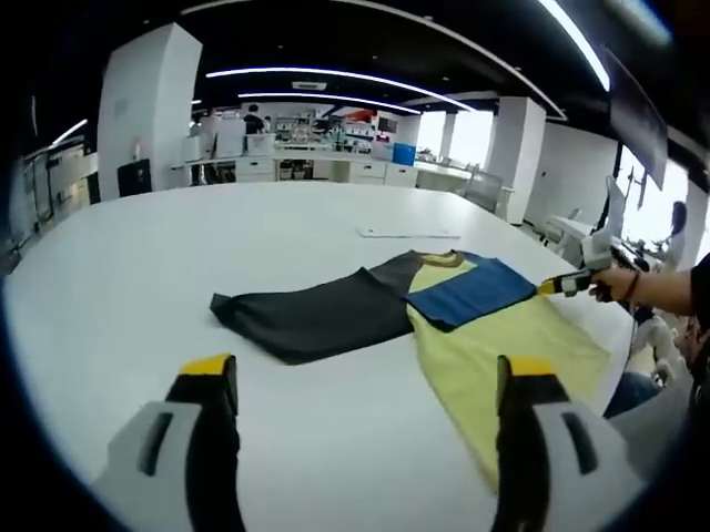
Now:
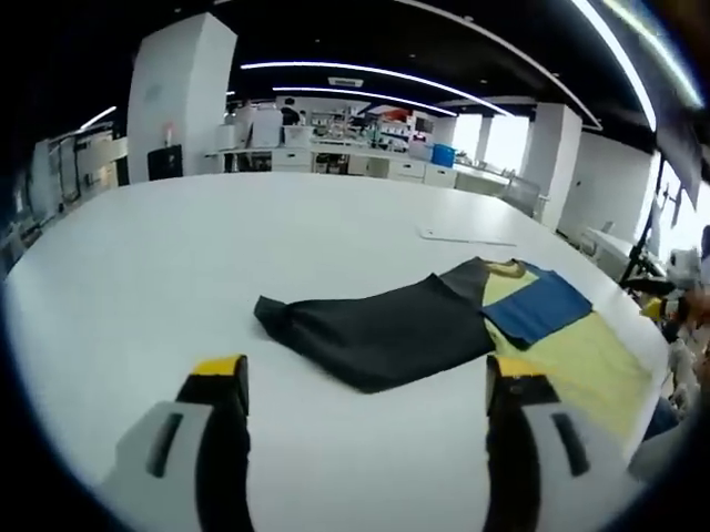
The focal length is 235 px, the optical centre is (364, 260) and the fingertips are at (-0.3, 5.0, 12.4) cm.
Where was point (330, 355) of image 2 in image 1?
[265, 337]
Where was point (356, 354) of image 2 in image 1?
[287, 336]
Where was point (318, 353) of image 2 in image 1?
[256, 336]
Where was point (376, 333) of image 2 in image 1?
[304, 318]
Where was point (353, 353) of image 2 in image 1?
[284, 335]
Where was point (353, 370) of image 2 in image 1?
[282, 348]
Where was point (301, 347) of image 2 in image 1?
[244, 332]
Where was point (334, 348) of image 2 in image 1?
[268, 332]
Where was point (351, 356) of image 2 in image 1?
[282, 337]
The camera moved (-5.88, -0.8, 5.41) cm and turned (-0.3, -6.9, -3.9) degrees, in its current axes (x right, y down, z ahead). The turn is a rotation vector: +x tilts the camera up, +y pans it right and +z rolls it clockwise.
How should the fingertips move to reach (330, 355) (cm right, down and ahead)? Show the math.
Same point in image 1: (265, 337)
Lens distortion: too large to triangulate
Estimated depth ≈ 20.0 cm
Right of the camera ≈ -3.2 cm
Down from the camera ≈ 8.6 cm
Offset = (right, down, depth) - fingertips = (-3.2, 8.6, 20.0) - (-0.3, 5.0, 12.4) = (-2.9, 3.6, 7.6) cm
Is that point where the fingertips would close? no
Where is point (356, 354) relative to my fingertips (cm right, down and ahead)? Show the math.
Same point in image 1: (287, 336)
Lens distortion: too large to triangulate
Estimated depth ≈ 20.7 cm
Right of the camera ≈ -0.8 cm
Down from the camera ≈ 8.7 cm
Offset = (right, down, depth) - fingertips = (-0.8, 8.7, 20.7) - (-0.3, 5.0, 12.4) = (-0.5, 3.7, 8.3) cm
Is that point where the fingertips would close? no
